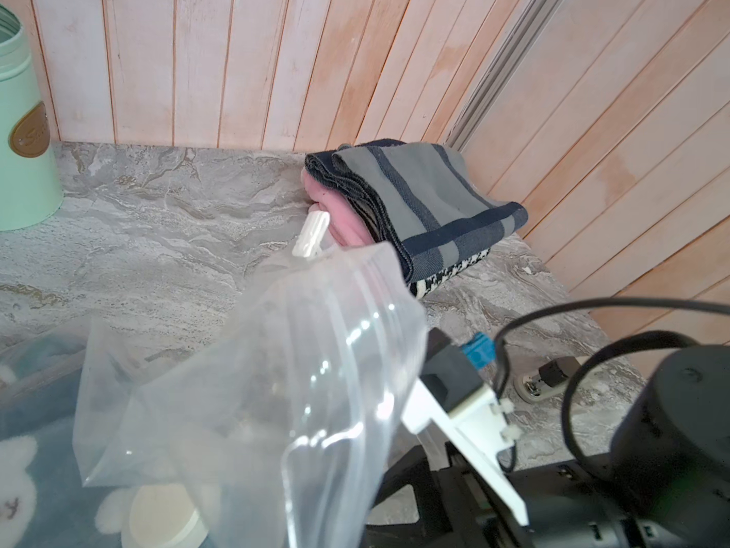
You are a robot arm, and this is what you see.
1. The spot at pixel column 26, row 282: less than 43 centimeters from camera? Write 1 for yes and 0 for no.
1
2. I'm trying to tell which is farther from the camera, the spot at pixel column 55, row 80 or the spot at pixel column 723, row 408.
spot at pixel column 55, row 80
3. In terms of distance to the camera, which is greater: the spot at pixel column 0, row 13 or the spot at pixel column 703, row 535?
spot at pixel column 0, row 13
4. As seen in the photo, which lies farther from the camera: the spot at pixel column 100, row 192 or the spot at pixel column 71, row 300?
spot at pixel column 100, row 192
